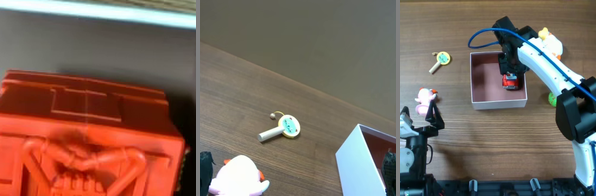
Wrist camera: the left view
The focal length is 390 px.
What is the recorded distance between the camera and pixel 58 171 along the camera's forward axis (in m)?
0.08

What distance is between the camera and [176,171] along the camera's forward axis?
8.7 cm

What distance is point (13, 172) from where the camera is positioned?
85 mm

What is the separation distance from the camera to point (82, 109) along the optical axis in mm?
95

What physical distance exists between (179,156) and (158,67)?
67 mm

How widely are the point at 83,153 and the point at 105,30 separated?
7.2 cm

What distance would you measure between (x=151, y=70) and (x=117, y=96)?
0.152 feet

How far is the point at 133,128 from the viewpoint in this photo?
88 mm

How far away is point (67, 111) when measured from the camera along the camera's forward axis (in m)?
0.09

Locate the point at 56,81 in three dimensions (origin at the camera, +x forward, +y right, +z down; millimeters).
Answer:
(113, -12, -5)

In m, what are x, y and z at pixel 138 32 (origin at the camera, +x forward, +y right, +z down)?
(0.146, 0.015, -0.024)

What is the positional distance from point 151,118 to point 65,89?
0.03m

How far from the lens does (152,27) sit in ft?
0.48

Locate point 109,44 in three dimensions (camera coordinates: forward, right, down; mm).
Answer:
(146, 4, -20)

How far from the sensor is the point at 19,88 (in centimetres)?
10.3

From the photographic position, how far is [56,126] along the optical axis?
0.09m

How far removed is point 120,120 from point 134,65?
2.40 inches
